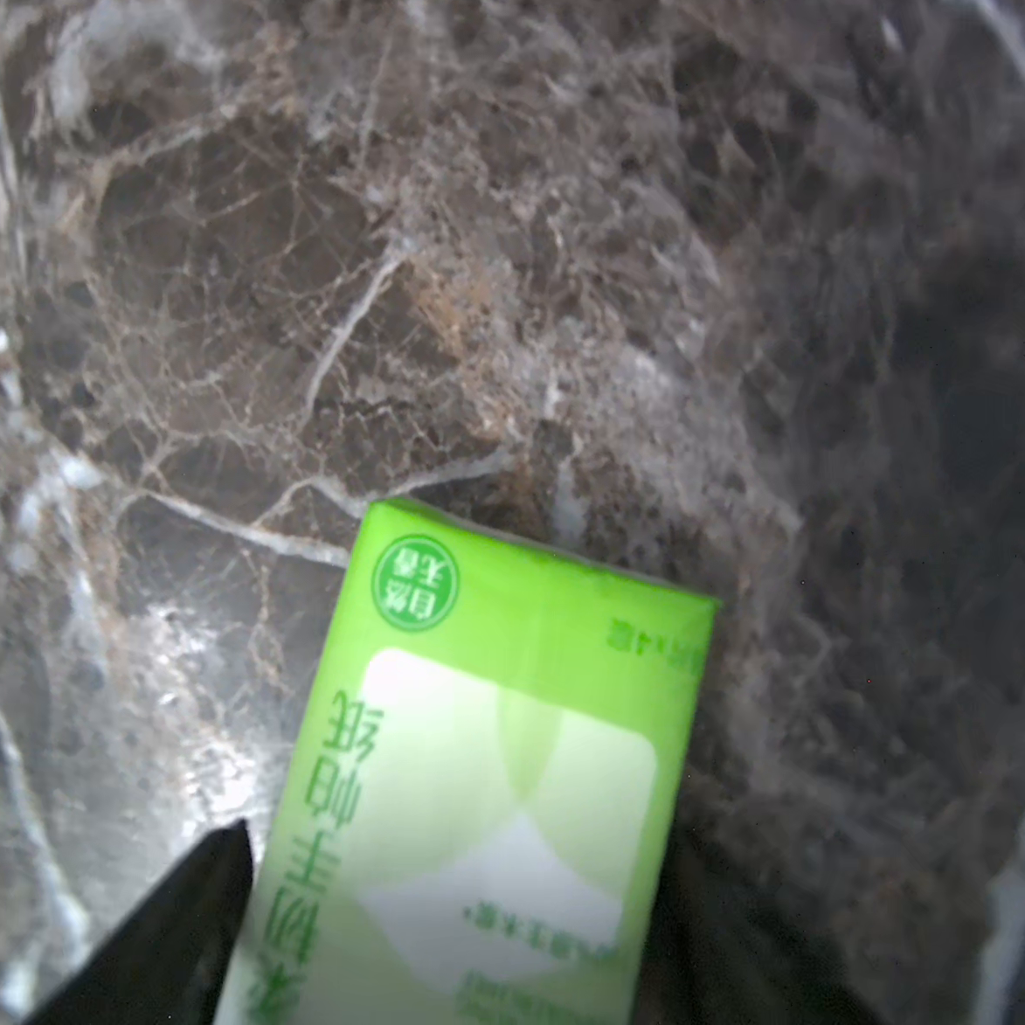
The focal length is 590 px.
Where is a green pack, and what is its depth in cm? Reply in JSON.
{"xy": [456, 884], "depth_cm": 7.4}
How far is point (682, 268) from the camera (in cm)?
10.9
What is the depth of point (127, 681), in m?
0.113
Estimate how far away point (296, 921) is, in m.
0.076
